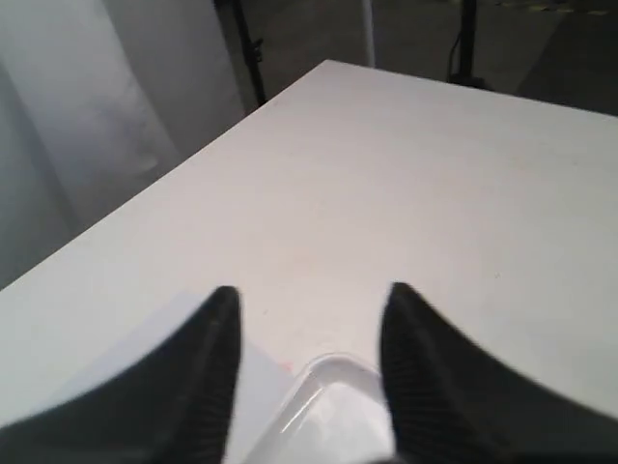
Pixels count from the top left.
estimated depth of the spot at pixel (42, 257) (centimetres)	68
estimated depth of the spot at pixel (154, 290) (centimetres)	43
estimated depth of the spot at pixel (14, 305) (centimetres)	45
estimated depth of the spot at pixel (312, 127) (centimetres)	59
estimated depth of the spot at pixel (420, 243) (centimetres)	43
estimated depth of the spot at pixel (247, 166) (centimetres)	55
